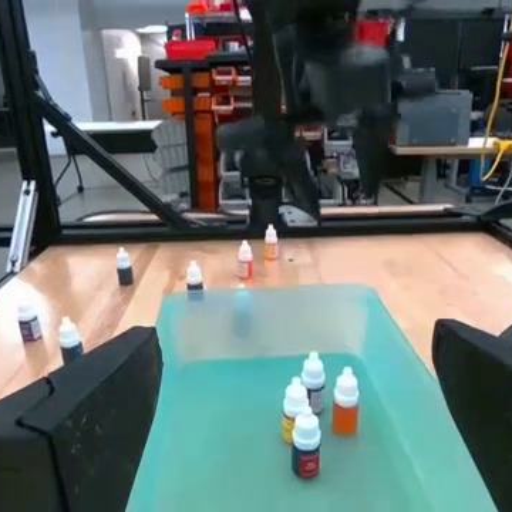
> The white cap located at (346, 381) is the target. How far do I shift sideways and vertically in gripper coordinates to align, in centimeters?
5.3 centimeters right / 13.9 centimeters down
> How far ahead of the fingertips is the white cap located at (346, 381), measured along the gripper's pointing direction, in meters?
Around 0.175 meters
